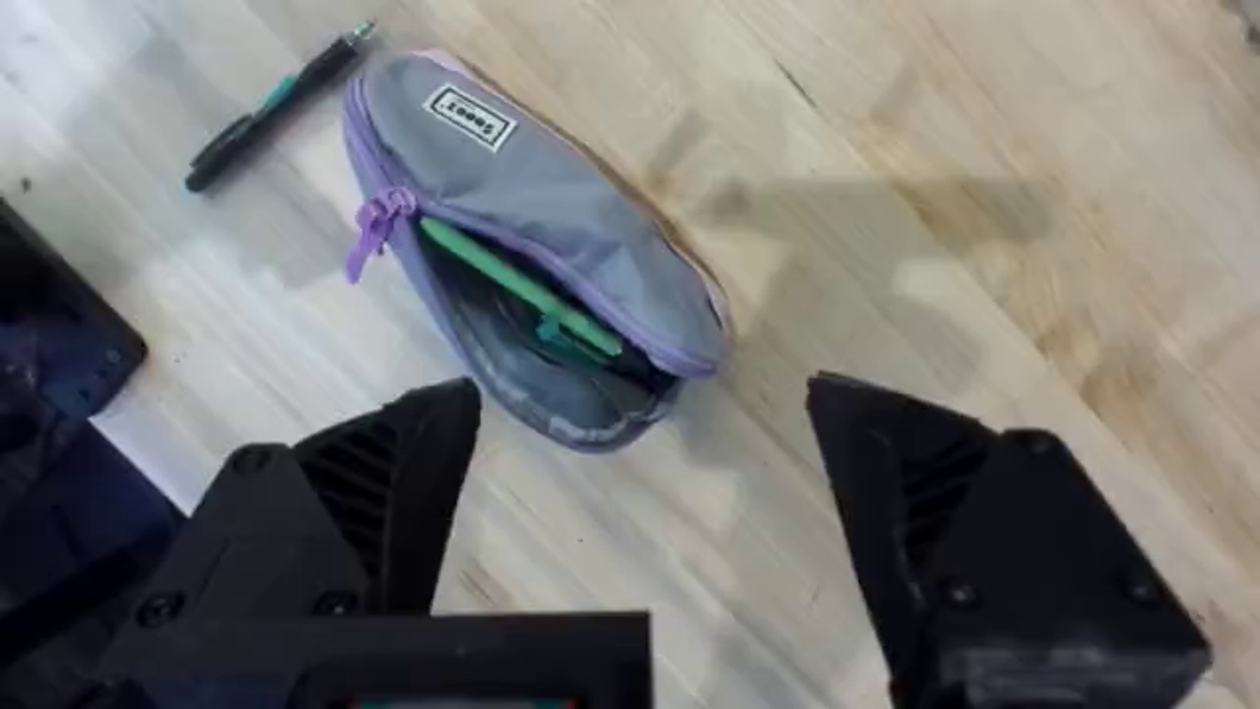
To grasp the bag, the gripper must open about 0.11 m.
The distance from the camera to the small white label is 0.33 m.
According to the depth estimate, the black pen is 0.40 m from the camera.
